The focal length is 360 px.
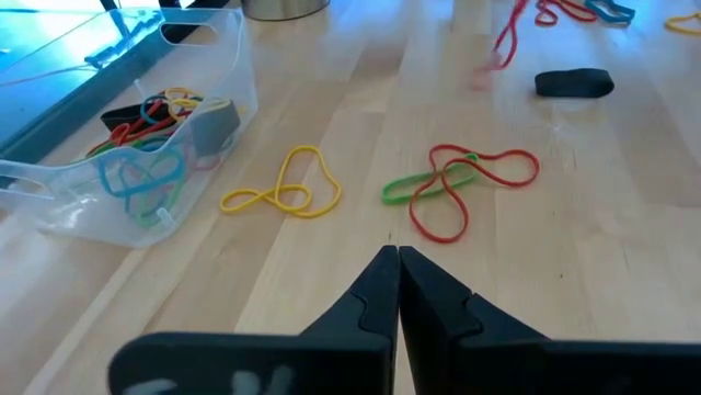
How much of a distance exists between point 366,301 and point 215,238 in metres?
0.190

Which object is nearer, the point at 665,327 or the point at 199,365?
the point at 199,365

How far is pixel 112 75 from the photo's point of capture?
37.1cm

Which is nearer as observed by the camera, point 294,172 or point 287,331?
point 287,331

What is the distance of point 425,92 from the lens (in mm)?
338

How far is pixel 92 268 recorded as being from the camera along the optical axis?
225mm

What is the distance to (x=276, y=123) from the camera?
317mm

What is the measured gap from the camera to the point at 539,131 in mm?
291

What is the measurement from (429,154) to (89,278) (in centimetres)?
24.7

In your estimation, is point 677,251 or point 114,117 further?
point 114,117

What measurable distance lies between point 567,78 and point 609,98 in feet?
0.137

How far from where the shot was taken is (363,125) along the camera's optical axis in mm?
307

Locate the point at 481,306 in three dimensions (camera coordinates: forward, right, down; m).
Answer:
(0.068, 0.024, 0.020)

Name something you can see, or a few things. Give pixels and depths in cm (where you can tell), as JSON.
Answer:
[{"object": "table", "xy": [572, 81], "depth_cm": 31.2}, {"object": "yellow band", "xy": [286, 191]}]

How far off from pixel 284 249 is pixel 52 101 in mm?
293

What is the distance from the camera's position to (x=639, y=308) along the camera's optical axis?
18.8 centimetres

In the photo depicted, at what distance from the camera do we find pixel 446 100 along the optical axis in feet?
1.074

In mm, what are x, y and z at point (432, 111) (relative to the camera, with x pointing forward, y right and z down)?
(317, 70, -81)
